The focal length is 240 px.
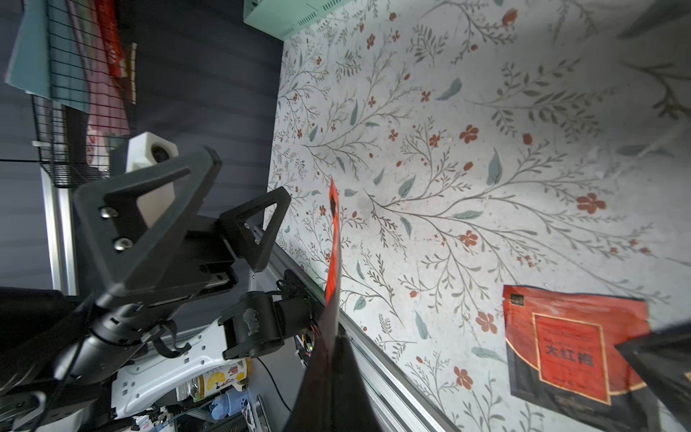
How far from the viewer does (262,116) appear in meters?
0.594

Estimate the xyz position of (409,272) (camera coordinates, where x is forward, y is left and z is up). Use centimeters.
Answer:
(29.3, -9.0, -6.9)

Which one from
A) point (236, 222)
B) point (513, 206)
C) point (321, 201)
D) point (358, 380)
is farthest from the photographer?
point (321, 201)

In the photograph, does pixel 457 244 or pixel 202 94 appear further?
pixel 202 94

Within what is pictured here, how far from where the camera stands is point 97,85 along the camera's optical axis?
0.310 metres

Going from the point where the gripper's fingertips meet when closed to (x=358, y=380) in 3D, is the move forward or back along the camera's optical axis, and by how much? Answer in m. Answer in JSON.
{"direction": "back", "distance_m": 0.023}

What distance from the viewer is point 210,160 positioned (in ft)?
0.458

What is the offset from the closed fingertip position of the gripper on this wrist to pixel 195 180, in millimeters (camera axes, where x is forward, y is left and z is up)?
(42, 80, 67)

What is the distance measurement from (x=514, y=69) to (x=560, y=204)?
0.372 ft

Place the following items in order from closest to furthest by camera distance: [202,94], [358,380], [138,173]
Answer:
[358,380] → [138,173] → [202,94]

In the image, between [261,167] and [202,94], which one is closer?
[202,94]

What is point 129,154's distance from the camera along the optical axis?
0.183 m

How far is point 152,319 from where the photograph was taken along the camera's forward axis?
0.184 metres

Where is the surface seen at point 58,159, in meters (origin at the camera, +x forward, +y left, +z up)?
(0.397, 0.456, 0.079)

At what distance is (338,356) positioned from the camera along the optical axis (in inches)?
3.22

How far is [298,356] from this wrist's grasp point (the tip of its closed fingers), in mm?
471

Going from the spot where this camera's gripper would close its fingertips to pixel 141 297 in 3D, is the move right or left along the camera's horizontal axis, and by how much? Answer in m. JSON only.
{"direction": "left", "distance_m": 0.113}

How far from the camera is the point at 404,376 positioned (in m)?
0.301

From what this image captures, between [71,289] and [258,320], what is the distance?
0.398 m

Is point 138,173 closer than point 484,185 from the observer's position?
Yes

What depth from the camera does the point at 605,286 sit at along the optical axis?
17.0 centimetres

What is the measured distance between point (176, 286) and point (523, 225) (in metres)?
0.269

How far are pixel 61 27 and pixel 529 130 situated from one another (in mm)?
488

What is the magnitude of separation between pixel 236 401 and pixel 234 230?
0.730 meters

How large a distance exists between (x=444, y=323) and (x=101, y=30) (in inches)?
20.47

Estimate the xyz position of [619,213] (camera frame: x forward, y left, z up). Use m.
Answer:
(0.164, -0.193, -0.001)

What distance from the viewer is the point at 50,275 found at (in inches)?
17.54
